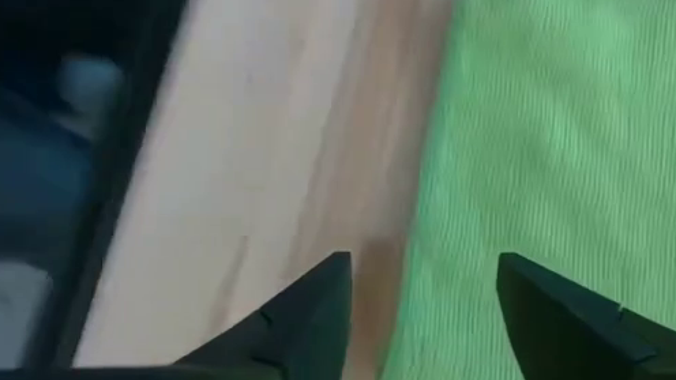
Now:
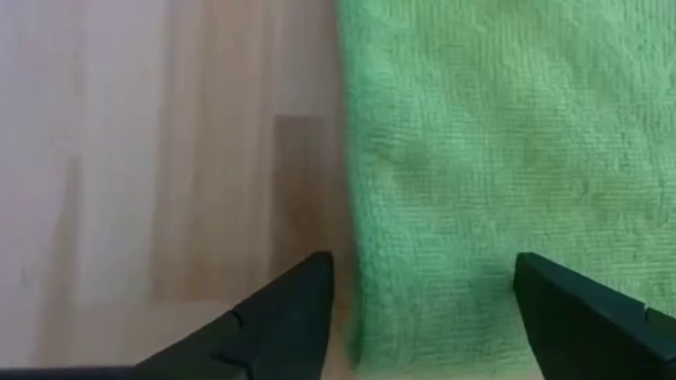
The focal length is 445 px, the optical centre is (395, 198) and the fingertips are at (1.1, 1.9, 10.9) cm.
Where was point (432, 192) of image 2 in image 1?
[455, 291]
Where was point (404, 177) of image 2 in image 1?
[438, 272]
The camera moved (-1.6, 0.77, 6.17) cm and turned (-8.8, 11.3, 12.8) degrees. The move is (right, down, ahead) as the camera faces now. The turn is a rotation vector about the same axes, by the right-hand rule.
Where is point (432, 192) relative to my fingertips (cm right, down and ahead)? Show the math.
Match in image 1: (455, 291)
Lens distortion: small
Corrected for the turn = (455, 291) rotated by (8.8, -11.3, -12.8) degrees = (378, 216)
Shift in x = 378 - 432 = -54 px
Pixels from centre = 378 - 395 = -17 px
Depth = (focal length * move right - pixels from centre * move ahead) / shift = (445 * (-1.6) - (-17) * 6.17) / (-54) = (-712 - (-104.89)) / (-54) = -607.11 / (-54) = 11.2 cm
Right of the camera = (x - centre x) * depth / focal length = (432 - 395) * 11.2 / 445 = 0.9 cm
Down from the camera = (y - centre y) * depth / focal length = (192 - 198) * 11.2 / 445 = -0.2 cm
From the fingertips = (right, down, depth) - fingertips = (0.9, -0.2, 11.2) - (1.1, 1.9, 10.9) = (-0.2, -2.1, 0.3) cm
Would closing now pinch that exact spot? maybe
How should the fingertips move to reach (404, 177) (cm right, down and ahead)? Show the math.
Match in image 1: (438, 272)
Lens distortion: small
Corrected for the turn = (438, 272) rotated by (8.8, -11.3, -12.8) degrees = (358, 202)
Shift in x = 358 - 404 = -46 px
Pixels from centre = 358 - 395 = -37 px
Depth = (focal length * move right - pixels from centre * move ahead) / shift = (445 * (-1.6) - (-37) * 6.17) / (-46) = (-712 - (-228.29)) / (-46) = -483.71 / (-46) = 10.5 cm
Right of the camera = (x - centre x) * depth / focal length = (404 - 395) * 10.5 / 445 = 0.2 cm
Down from the camera = (y - centre y) * depth / focal length = (177 - 198) * 10.5 / 445 = -0.5 cm
From the fingertips = (right, down, depth) - fingertips = (0.2, -0.5, 10.5) - (1.1, 1.9, 10.9) = (-0.9, -2.4, -0.4) cm
Would closing now pinch that exact spot? no
